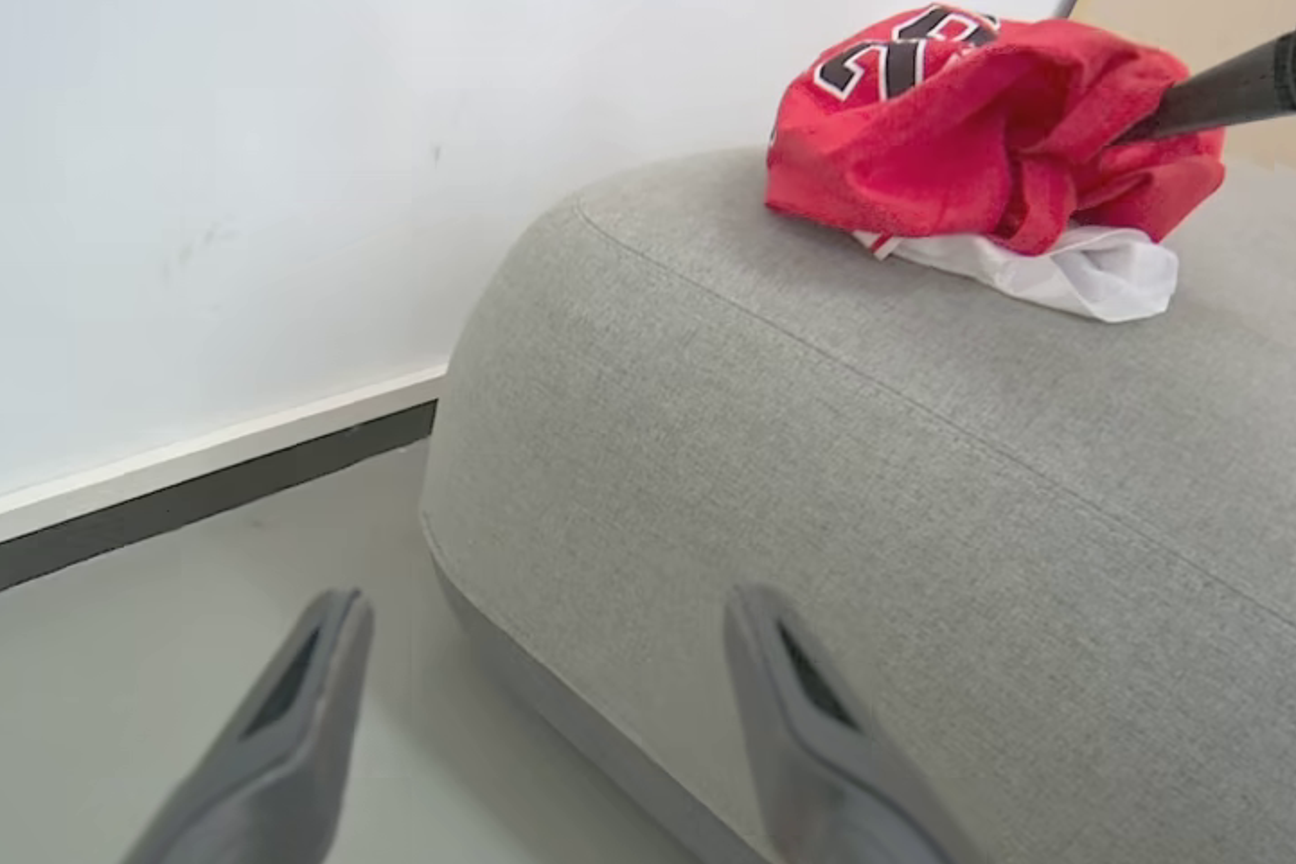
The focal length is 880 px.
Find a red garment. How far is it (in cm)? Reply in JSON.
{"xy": [953, 115], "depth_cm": 32.5}
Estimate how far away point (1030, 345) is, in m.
0.35
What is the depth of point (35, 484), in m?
0.55
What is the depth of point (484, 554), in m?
0.48
